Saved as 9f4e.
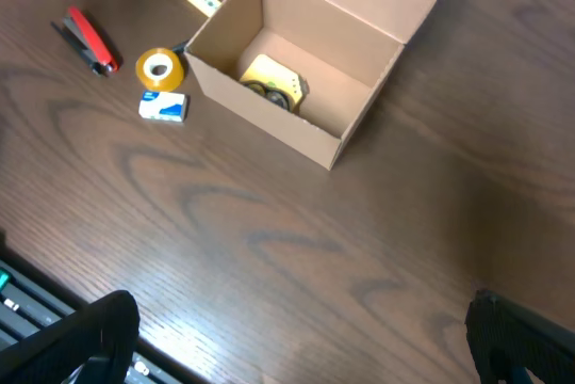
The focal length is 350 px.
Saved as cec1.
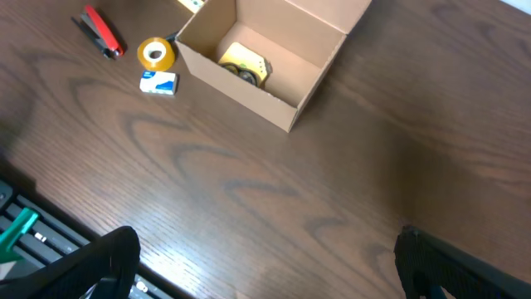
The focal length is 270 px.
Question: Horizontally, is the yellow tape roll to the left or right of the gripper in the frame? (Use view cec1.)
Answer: left

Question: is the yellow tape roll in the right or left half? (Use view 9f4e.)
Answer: left

